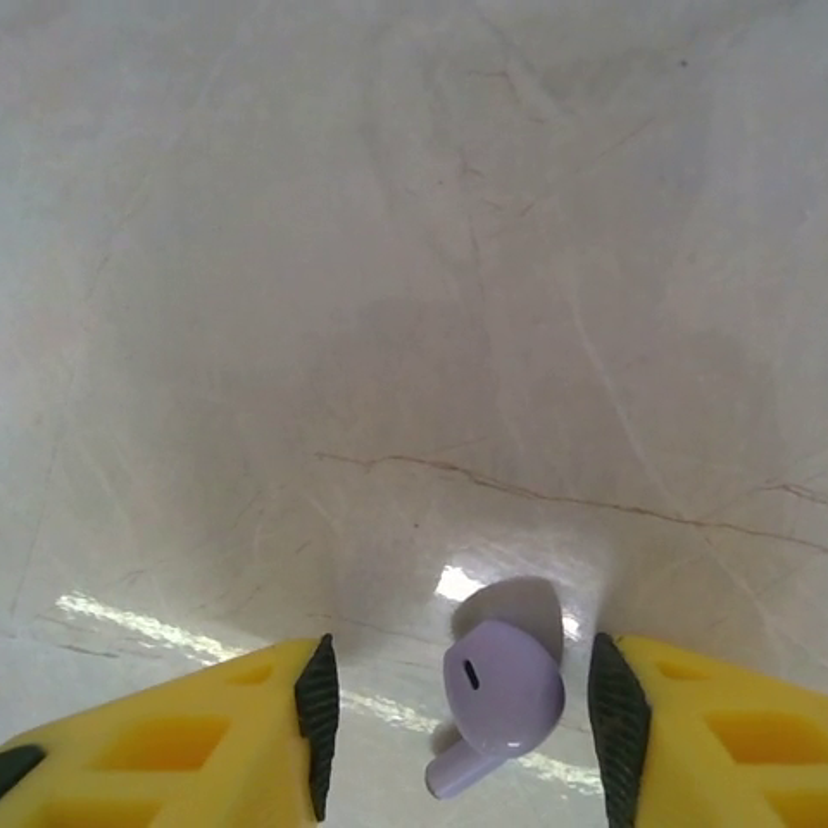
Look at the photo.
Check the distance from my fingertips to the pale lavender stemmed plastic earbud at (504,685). 0.009 m.
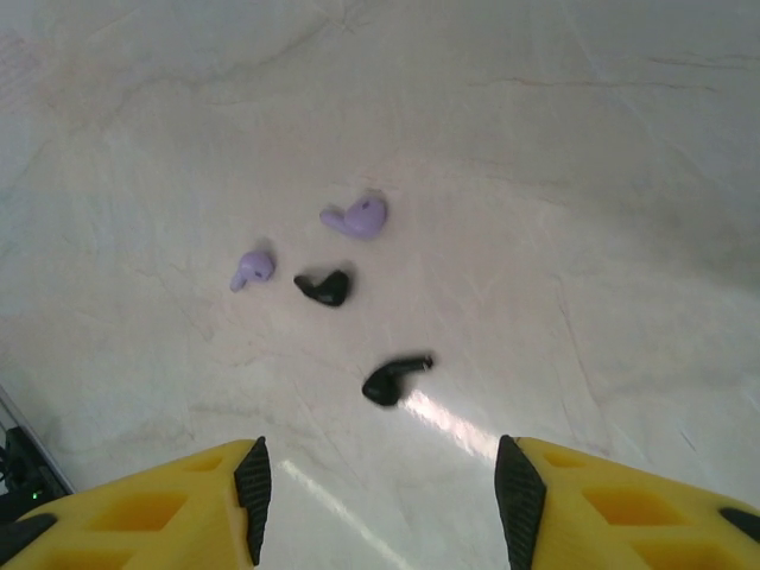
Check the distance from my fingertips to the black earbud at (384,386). 0.095 m.
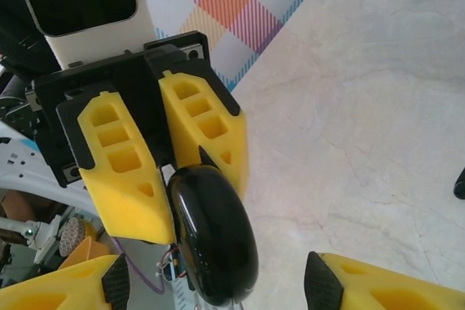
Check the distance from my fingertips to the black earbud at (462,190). 0.288 m.
